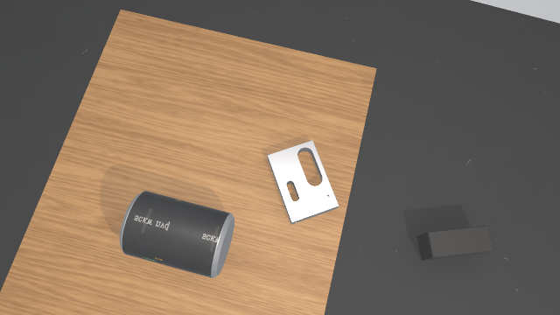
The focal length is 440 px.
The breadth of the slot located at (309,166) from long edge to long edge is 0.020 m.
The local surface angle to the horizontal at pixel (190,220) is 23 deg.
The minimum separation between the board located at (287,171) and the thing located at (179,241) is 0.064 m.
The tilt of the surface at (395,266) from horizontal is 0 deg.
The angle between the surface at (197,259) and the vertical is 51 deg.
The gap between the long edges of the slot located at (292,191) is 0.010 m.
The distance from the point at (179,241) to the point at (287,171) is 0.158 m.
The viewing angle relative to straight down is 17 deg.
